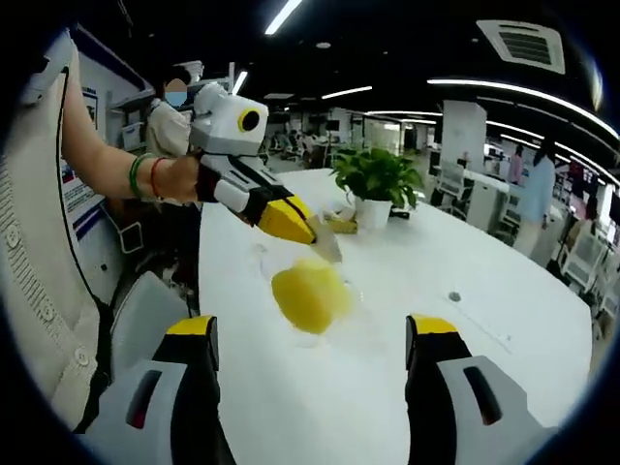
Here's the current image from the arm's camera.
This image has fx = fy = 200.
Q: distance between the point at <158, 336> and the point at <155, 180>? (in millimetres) about 265 millimetres
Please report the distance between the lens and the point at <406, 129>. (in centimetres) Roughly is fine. about 484 centimetres
